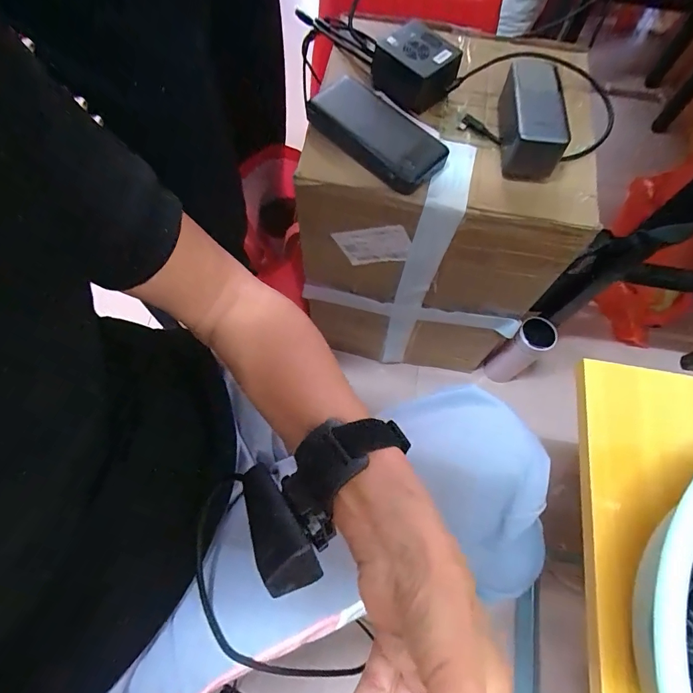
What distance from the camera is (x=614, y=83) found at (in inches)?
46.49

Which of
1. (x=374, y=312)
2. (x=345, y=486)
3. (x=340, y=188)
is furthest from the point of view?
(x=374, y=312)

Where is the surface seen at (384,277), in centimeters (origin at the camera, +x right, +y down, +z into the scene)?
(5.5, -10.1, 60.1)

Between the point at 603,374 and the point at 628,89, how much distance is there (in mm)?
1250

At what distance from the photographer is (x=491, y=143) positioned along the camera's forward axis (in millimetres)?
485

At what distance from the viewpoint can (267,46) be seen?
0.62 metres

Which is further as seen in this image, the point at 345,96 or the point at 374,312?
the point at 374,312

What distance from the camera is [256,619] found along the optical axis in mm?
321

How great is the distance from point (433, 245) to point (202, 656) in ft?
1.53

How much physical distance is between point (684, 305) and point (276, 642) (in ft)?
3.13

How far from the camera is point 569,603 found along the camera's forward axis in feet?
2.32

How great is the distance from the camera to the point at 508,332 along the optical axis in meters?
0.68

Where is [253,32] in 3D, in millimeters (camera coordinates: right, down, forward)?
(-138, -463, 610)

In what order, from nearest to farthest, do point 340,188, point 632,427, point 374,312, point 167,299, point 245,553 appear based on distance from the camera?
1. point 167,299
2. point 245,553
3. point 632,427
4. point 340,188
5. point 374,312

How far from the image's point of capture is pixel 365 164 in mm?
461

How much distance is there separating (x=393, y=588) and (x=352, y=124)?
0.44 meters

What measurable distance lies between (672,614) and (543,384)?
0.68 m

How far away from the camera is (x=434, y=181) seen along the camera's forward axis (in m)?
0.45

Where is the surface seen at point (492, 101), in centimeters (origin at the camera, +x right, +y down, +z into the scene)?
(18.0, -30.3, 51.2)

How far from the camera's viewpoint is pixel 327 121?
466 millimetres

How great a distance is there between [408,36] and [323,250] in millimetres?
272

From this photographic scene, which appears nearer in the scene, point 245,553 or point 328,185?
point 245,553

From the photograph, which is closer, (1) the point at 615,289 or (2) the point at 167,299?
(2) the point at 167,299
